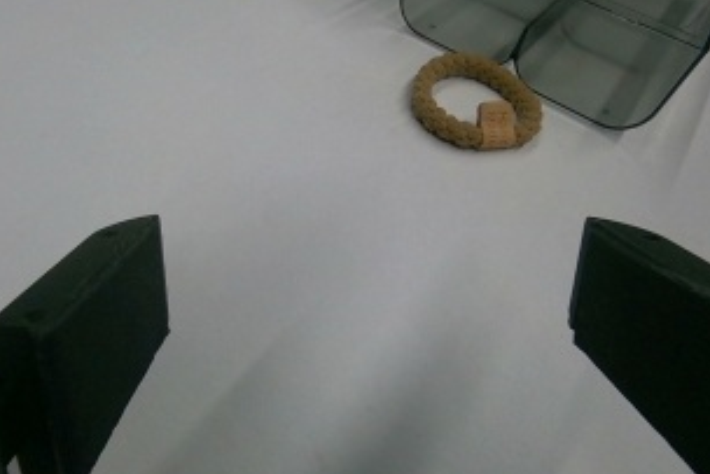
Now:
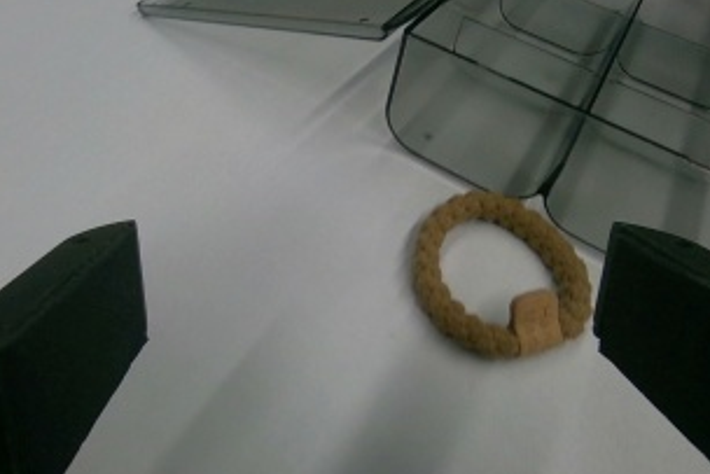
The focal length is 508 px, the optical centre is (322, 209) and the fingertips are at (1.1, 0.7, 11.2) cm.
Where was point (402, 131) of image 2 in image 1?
[414, 21]
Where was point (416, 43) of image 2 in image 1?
out of view
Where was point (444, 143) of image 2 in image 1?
[443, 24]
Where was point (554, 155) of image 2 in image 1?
[521, 21]
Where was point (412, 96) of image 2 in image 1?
out of view
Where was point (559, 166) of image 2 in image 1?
[525, 31]
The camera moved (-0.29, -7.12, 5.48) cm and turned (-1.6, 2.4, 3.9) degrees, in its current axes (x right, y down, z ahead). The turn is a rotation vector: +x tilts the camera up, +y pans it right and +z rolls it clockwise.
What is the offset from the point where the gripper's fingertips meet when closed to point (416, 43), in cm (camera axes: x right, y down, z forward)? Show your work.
In image 1: out of view, so can't triangulate
Depth by eye ≈ 15.3 cm
Right of the camera = (x − centre x) × depth / focal length = (416 − 322) × 15.3 / 508 = 2.8 cm
Down from the camera = (y − centre y) × depth / focal length = (43 − 209) × 15.3 / 508 = -5.0 cm
Offset = (right, down, depth) − fingertips = (2.8, -5.0, 15.3) − (1.1, 0.7, 11.2) = (1.7, -5.7, 4.1) cm
Would closing now pinch that exact spot? no
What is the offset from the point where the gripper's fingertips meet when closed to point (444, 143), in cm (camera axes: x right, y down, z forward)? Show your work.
In image 1: (443, 24)
Lens distortion: small
Corrected for the turn = (443, 24) rotated by (1.6, -2.4, -3.9) degrees = (409, 2)
Parallax in y = 2 − 143 = -141 px
Pixels from centre = 2 − 209 = -207 px
Depth = (focal length × move down − pixels from centre × move ahead) / parallax = (508 × (-7.12) − (-207) × 5.48) / (-141) = (-3616.96 − (-1134.36)) / (-141) = -2482.6 / (-141) = 17.6 cm
Right of the camera = (x − centre x) × depth / focal length = (444 − 322) × 17.6 / 508 = 4.2 cm
Down from the camera = (y − centre y) × depth / focal length = (143 − 209) × 17.6 / 508 = -2.3 cm
Offset = (right, down, depth) − fingertips = (4.2, -2.3, 17.6) − (1.1, 0.7, 11.2) = (3.1, -3.0, 6.4) cm
Would closing now pinch that exact spot? no
